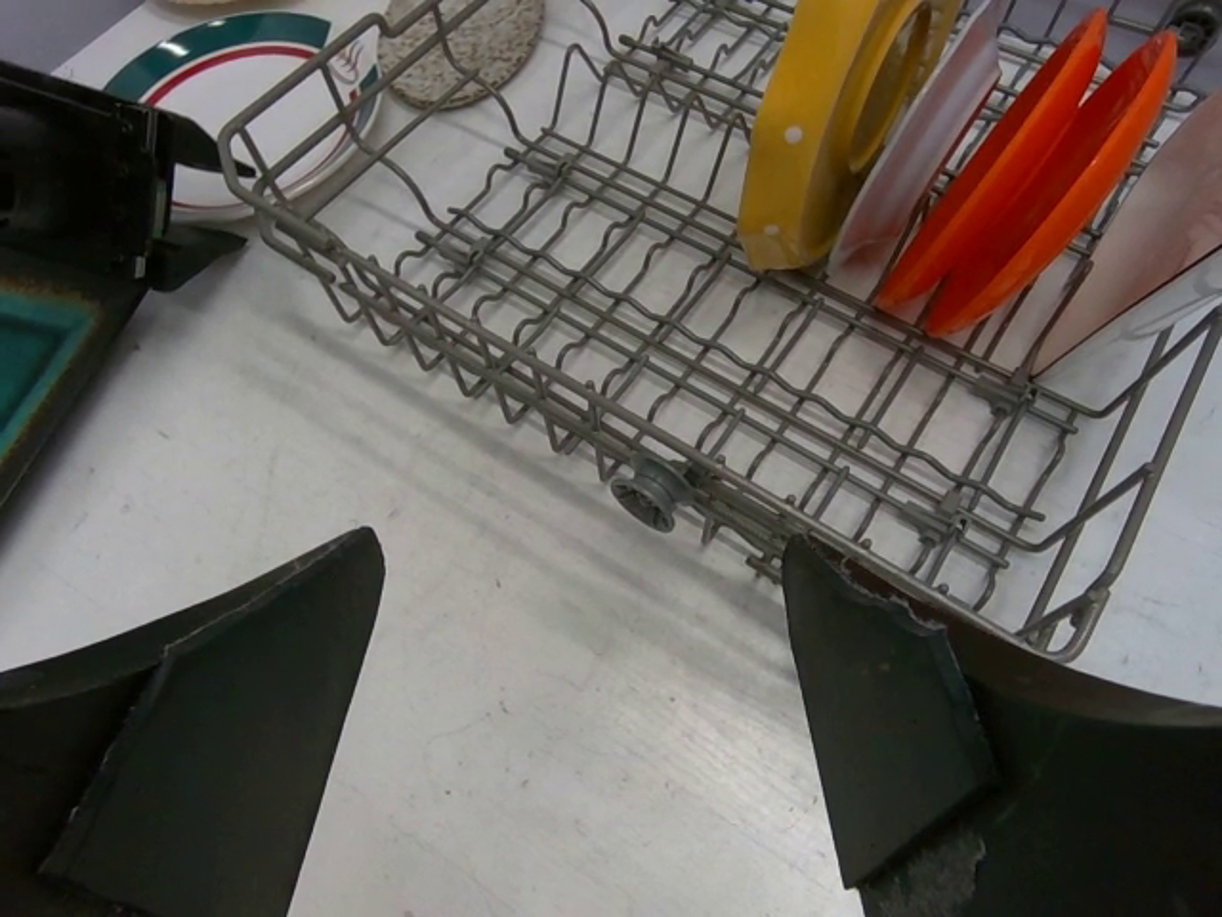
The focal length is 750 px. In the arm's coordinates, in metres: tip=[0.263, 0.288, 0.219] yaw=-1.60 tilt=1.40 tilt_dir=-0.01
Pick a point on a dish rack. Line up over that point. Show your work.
Dish rack: at (575, 281)
Spot straight below the gripper: (632, 732)
Offset right in the image ~ -0.030 m
Offset up in the image ~ 0.242 m
Image right, in the arm's axes = (cos(yaw), sin(yaw)) = (cos(-1.60), sin(-1.60)) = (-0.029, -1.000)
Image up, in the arm's axes = (-sin(yaw), cos(yaw)) = (1.000, -0.029)
Move = offset right * image right + offset up * image up = -0.030 * (-0.029, -1.000) + 0.242 * (1.000, -0.029) = (0.243, 0.023) m
Target = tip + move = (0.263, 0.288) + (0.243, 0.023) = (0.506, 0.311) m
Length of the move = sqrt(0.243**2 + 0.023**2) = 0.244 m
Already lined up (within 0.02 m)? 0.244 >= 0.02, so no
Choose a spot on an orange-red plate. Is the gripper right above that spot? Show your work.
Orange-red plate: at (1016, 148)
Spot straight below the gripper: (632, 732)
Offset right in the image ~ 0.156 m
Offset up in the image ~ 0.192 m
Image right, in the arm's axes = (cos(yaw), sin(yaw)) = (cos(-1.60), sin(-1.60)) = (-0.029, -1.000)
Image up, in the arm's axes = (-sin(yaw), cos(yaw)) = (1.000, -0.029)
Move = offset right * image right + offset up * image up = 0.156 * (-0.029, -1.000) + 0.192 * (1.000, -0.029) = (0.187, -0.162) m
Target = tip + move = (0.263, 0.288) + (0.187, -0.162) = (0.450, 0.126) m
Length of the move = sqrt(0.187**2 + (-0.162)**2) = 0.247 m
Lined up (within 0.02 m)? 0.247 >= 0.02, so no
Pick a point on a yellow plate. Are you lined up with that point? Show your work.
Yellow plate: at (850, 62)
Spot straight below the gripper: (632, 732)
Offset right in the image ~ 0.091 m
Offset up in the image ~ 0.211 m
Image right, in the arm's axes = (cos(yaw), sin(yaw)) = (cos(-1.60), sin(-1.60)) = (-0.029, -1.000)
Image up, in the arm's axes = (-sin(yaw), cos(yaw)) = (1.000, -0.029)
Move = offset right * image right + offset up * image up = 0.091 * (-0.029, -1.000) + 0.211 * (1.000, -0.029) = (0.208, -0.097) m
Target = tip + move = (0.263, 0.288) + (0.208, -0.097) = (0.471, 0.191) m
Length of the move = sqrt(0.208**2 + (-0.097)**2) = 0.230 m
Lined up (within 0.02 m)? 0.230 >= 0.02, so no
